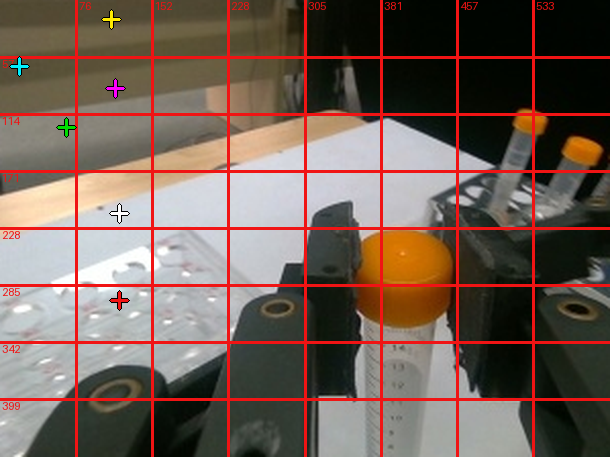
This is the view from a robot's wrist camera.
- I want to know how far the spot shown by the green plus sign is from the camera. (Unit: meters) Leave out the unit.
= 2.14
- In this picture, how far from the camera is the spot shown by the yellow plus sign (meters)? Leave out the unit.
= 1.41
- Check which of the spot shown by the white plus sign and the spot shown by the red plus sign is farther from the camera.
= spot shown by the white plus sign
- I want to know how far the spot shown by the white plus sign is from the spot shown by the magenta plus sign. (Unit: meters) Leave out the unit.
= 1.28
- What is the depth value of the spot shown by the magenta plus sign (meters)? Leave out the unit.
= 1.52
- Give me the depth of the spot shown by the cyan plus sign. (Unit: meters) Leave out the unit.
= 1.33
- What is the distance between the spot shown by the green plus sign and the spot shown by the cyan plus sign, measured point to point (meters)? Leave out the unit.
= 0.86
